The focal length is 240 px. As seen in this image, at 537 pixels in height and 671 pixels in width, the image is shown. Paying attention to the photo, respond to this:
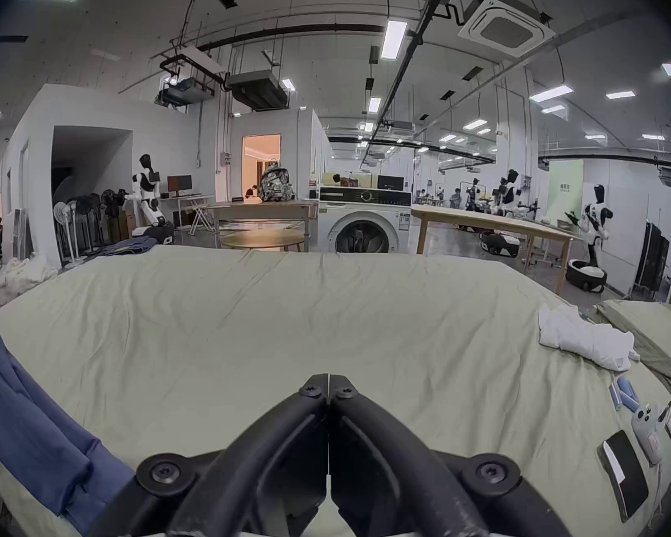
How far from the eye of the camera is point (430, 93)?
264.75 inches

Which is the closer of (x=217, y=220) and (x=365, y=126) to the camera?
(x=217, y=220)

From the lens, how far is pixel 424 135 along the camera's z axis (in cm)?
695.8

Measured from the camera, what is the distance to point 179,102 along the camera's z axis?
4150mm

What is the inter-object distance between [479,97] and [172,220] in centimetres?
942.3

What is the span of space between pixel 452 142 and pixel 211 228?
25.262ft

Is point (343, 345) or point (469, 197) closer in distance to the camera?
point (343, 345)

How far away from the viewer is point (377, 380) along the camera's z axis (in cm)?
32.4

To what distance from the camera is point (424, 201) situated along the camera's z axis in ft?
23.446

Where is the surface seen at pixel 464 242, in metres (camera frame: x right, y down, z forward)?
(2.814, -0.572, 4.641)

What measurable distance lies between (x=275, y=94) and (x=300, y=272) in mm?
5886

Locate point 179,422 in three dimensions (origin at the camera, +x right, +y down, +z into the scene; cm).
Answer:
(-19.9, 19.8, 21.5)

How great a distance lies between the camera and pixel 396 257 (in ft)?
2.998

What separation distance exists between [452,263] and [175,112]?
6754 mm

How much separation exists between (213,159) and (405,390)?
6.524 metres

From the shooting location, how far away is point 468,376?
0.315m

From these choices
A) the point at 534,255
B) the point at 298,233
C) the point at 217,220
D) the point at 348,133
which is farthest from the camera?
the point at 348,133

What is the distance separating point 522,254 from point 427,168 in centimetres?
454.2

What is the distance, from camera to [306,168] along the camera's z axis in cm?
592.4

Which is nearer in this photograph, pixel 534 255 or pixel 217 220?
pixel 217 220

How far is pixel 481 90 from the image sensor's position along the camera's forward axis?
4.910 meters

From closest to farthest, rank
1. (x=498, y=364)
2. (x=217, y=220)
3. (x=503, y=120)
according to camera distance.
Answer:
1. (x=498, y=364)
2. (x=217, y=220)
3. (x=503, y=120)

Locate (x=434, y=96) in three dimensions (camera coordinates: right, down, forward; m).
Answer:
(3.724, -6.371, 6.758)
